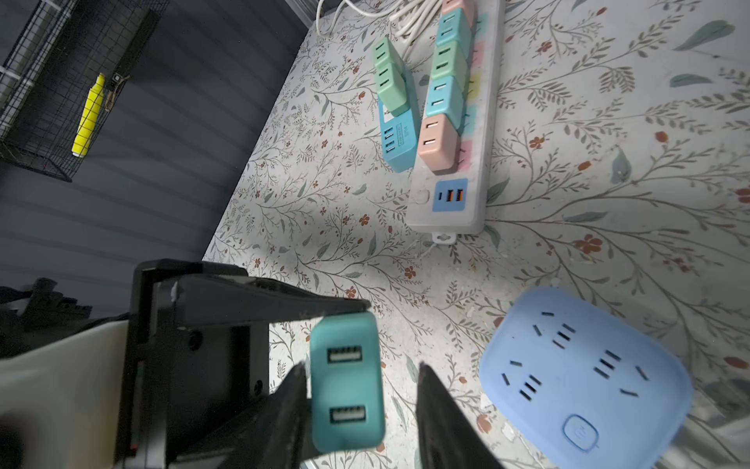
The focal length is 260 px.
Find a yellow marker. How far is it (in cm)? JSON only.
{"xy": [87, 117], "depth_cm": 39.7}
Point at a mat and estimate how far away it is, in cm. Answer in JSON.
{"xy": [608, 183], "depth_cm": 22.2}
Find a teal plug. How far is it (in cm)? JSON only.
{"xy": [347, 381], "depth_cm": 9.4}
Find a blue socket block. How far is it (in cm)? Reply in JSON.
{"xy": [584, 373], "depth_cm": 17.4}
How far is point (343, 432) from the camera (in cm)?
9.2
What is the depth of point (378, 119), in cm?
42.5
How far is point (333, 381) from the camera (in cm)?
9.5
